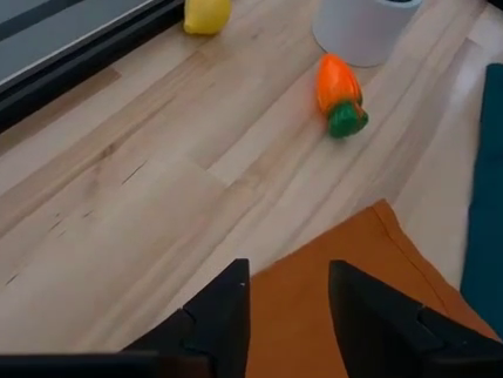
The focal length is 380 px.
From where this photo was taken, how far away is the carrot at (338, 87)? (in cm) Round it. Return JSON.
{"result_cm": 35}

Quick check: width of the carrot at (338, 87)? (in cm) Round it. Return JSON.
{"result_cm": 4}

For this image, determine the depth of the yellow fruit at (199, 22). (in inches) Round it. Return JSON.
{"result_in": 14}

